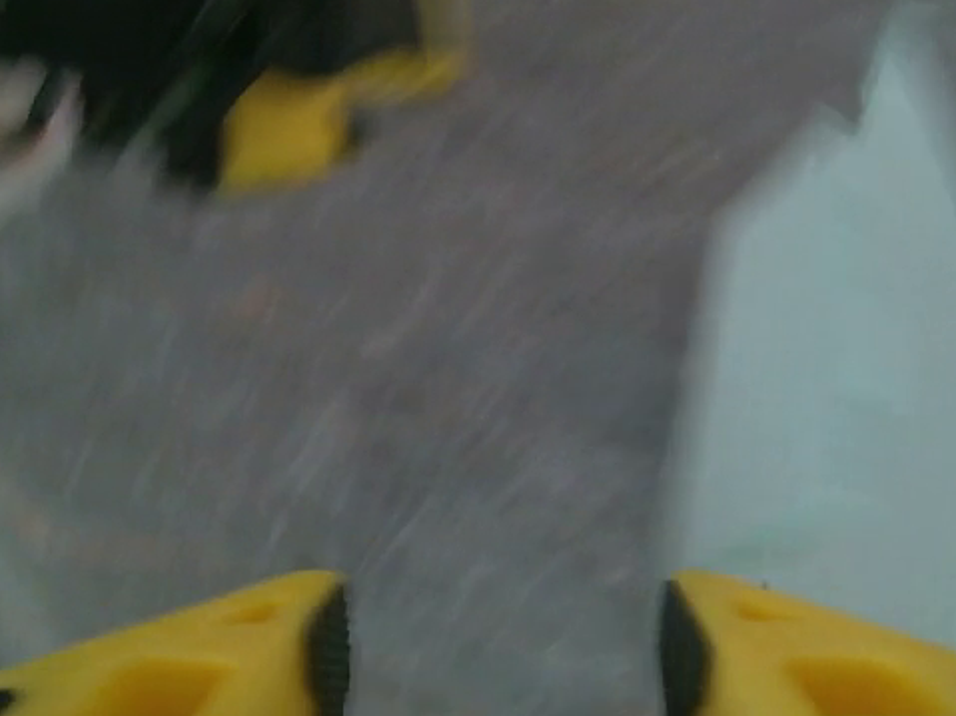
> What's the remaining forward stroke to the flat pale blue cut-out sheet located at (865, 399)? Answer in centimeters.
23
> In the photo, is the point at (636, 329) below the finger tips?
no
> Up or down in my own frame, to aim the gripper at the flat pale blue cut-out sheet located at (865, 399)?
down
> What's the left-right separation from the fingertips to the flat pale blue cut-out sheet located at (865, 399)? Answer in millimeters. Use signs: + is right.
163
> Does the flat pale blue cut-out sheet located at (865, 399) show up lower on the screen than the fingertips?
no
